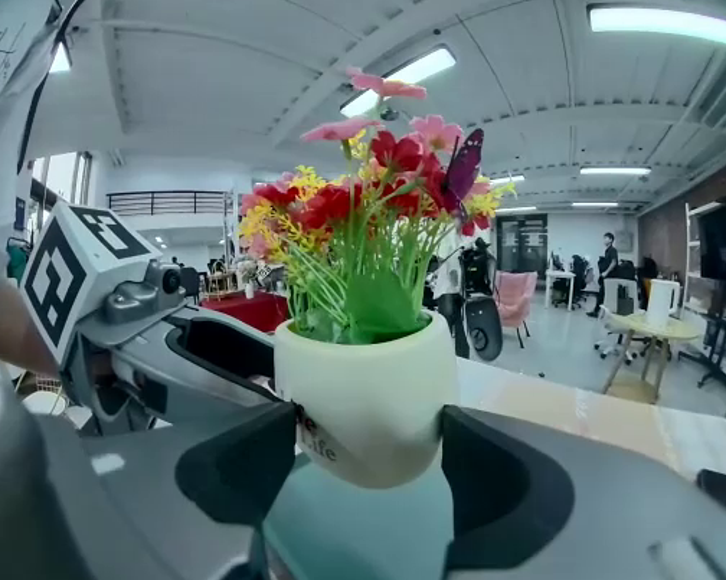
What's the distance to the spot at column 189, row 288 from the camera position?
About 2721 millimetres
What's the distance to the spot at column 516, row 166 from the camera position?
About 3473 millimetres
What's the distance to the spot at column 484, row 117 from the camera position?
About 2215 millimetres
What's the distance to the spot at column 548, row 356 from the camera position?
About 1861 millimetres
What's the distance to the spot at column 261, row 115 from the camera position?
About 2231 millimetres
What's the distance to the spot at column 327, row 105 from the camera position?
About 2174 millimetres
